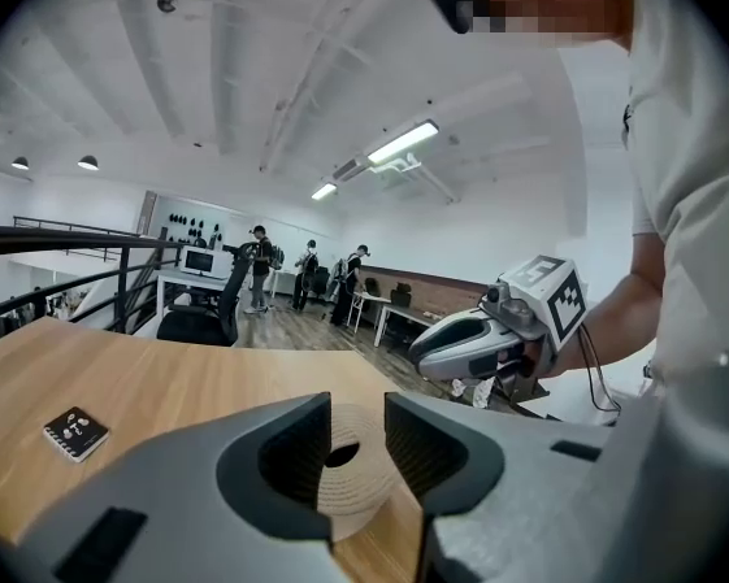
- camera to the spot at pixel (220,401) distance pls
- 12.4 inches
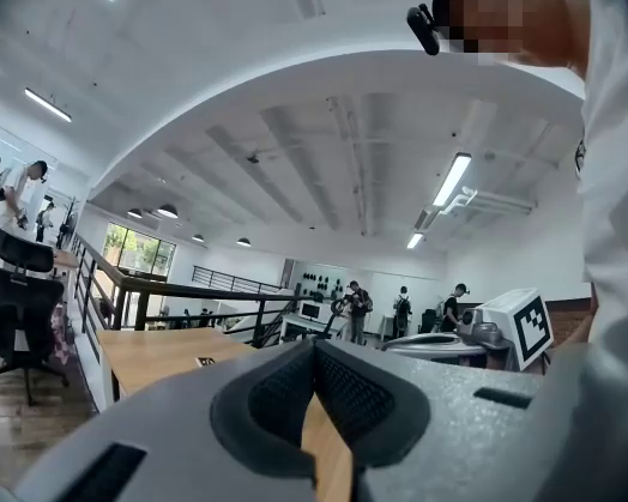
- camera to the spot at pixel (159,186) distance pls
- 182.8 inches
